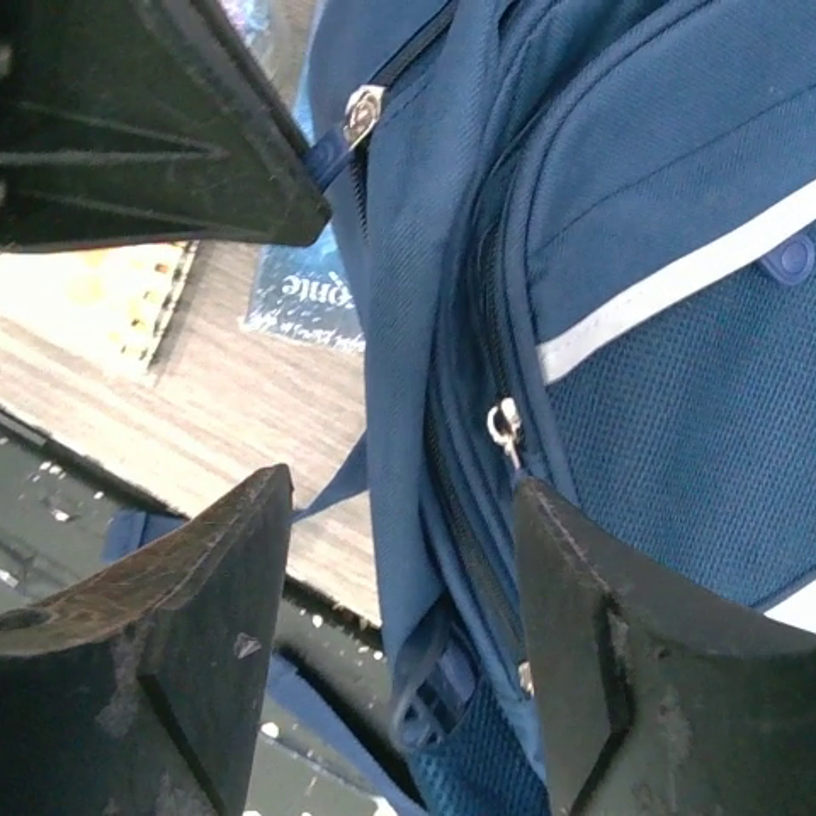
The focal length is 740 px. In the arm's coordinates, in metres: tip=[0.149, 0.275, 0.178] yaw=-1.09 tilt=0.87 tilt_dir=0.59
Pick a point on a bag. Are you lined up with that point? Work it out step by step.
Bag: pixel (730, 225)
Going straight down, the gripper lands at: (421, 472)
Gap right in the image: about 0.078 m
Gap up in the image: about 0.063 m
Image right, in the arm's axes = (cos(yaw), sin(yaw)) = (cos(-1.09), sin(-1.09)) = (0.462, -0.887)
Image up, in the arm's axes = (-sin(yaw), cos(yaw)) = (0.887, 0.462)
Move = gap right * image right + gap up * image up = 0.078 * (0.462, -0.887) + 0.063 * (0.887, 0.462) = (0.092, -0.040) m
Target = tip + move = (0.149, 0.275) + (0.092, -0.040) = (0.241, 0.235) m
Length of the move = sqrt(0.092^2 + (-0.040)^2) = 0.100 m
Lined up (within 0.02 m)? 0.100 >= 0.02, so no
